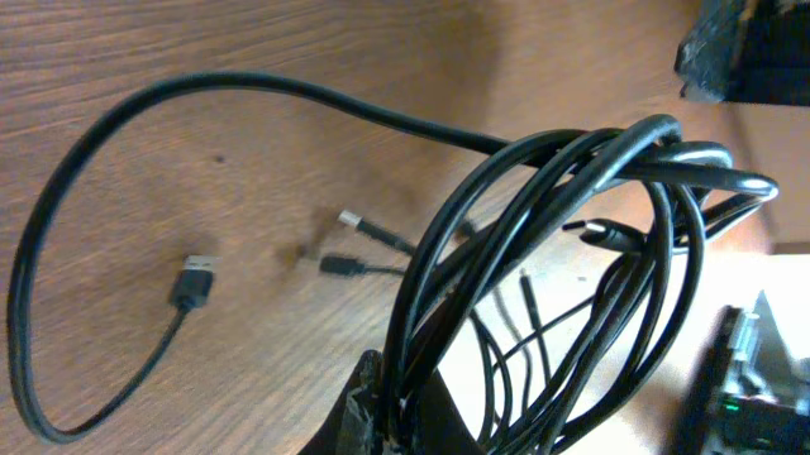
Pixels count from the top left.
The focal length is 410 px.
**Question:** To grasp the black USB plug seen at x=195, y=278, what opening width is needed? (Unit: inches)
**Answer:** 0.6 in.

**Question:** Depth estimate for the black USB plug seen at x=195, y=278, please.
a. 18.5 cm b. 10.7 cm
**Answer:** a.

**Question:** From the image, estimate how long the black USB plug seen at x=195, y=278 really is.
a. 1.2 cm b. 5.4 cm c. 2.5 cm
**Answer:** c.

